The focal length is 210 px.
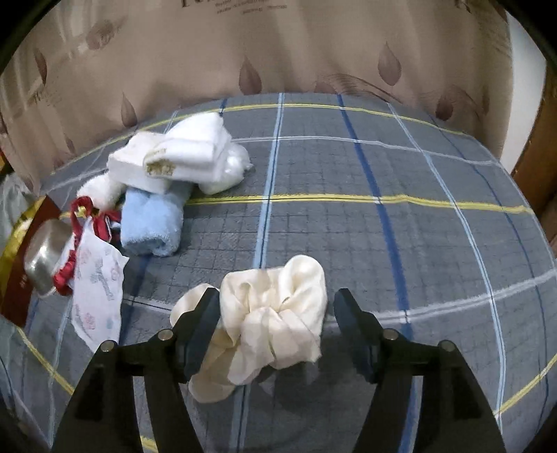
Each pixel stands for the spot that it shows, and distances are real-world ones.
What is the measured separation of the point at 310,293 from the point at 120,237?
0.523ft

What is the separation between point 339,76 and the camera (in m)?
0.306

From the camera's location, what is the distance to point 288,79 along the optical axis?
0.316m

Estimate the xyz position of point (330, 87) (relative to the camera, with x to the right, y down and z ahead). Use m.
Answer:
(0.100, -0.281, 0.327)

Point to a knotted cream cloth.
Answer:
(279,324)

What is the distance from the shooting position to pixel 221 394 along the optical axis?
92 millimetres

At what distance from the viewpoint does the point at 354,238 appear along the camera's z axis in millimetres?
164

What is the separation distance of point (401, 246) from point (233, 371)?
0.499 ft

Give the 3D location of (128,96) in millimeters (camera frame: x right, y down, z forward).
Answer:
(-324, -304, 307)

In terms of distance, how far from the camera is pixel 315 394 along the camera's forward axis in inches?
3.96

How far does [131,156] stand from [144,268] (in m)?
0.104

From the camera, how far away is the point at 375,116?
0.968ft

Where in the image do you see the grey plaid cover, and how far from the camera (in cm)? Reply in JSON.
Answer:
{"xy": [383, 227], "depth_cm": 16.9}

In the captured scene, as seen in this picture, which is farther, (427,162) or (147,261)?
(427,162)

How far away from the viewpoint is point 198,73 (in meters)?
0.299

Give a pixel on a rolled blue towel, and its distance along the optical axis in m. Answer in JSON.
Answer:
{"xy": [153, 223], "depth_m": 0.153}

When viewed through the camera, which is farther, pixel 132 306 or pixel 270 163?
pixel 270 163

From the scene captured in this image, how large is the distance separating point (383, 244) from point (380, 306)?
0.053 meters

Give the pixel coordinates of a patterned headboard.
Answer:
[279,45]

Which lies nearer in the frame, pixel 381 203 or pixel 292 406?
pixel 292 406

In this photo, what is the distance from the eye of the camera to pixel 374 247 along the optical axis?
15.8 cm
